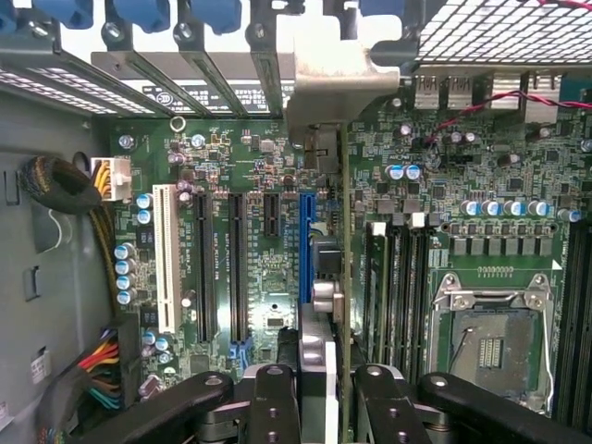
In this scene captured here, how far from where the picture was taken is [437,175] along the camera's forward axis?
21.4 cm

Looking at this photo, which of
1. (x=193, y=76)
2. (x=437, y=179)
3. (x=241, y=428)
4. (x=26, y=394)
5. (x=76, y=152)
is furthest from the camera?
(x=437, y=179)

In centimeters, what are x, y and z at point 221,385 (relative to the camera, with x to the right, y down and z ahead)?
(-1.9, 4.2, 9.6)

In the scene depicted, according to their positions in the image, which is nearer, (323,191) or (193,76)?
(193,76)

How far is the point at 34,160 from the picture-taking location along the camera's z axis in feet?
0.51

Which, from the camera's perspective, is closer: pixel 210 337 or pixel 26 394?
pixel 26 394

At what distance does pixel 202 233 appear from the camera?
0.21m

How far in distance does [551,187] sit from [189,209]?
21.6 centimetres

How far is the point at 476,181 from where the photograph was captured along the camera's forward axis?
0.702ft

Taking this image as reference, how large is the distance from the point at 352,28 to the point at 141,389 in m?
0.22

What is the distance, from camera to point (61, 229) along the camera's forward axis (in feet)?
0.56

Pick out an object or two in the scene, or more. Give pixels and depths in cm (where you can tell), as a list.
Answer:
- gpu (329, 79)
- motherboard (232, 147): 21.1 cm

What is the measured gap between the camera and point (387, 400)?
0.09 m

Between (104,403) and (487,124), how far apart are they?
26.7cm

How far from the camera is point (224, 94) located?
0.16 metres

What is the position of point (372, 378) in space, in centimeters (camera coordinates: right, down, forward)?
(2.1, 4.2, 10.0)

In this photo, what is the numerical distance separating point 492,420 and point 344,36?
102 mm

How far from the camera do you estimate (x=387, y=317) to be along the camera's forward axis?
0.727 feet
